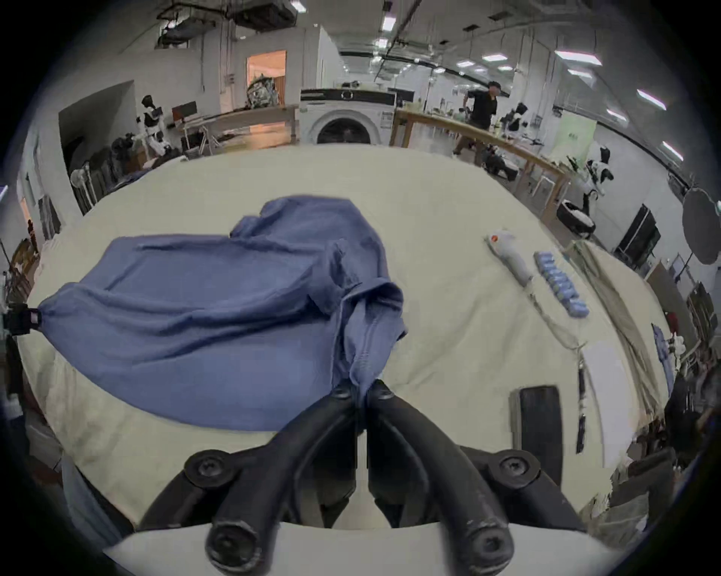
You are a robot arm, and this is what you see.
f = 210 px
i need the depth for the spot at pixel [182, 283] About 24.6 cm.
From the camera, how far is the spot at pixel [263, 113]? Looks like 103.5 cm.
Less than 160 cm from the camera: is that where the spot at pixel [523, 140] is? no
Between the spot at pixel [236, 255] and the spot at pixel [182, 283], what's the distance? Looks like 9.8 cm.
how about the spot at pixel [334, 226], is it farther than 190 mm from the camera yes
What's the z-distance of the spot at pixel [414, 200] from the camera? Depth: 44.3 cm.
